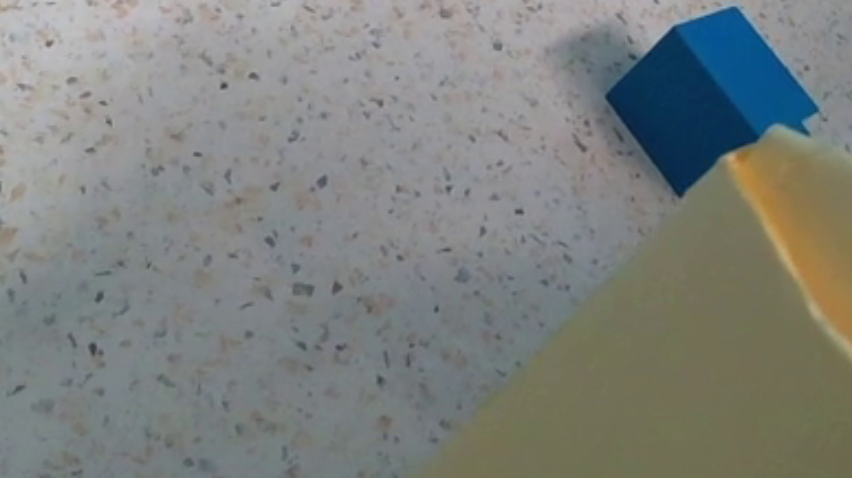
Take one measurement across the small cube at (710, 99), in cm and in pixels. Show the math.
Physical size ≈ 4.3 cm
Opposite edges: (644, 148), (774, 54)
Size in pixels = sqrt((774 - 644)^2 + (148 - 54)^2) = 160 px
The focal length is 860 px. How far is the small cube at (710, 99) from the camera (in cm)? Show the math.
Distance from the camera = focal length * physical size / size in pixels = 860 * 4.3 / 160 = 23.1 cm
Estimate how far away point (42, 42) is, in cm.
18.6
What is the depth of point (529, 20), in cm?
25.5
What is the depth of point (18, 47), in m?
0.184
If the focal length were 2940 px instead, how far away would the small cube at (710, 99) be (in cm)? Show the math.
Distance from the camera = focal length * physical size / size in pixels = 2940 * 4.3 / 160 = 79.0 cm
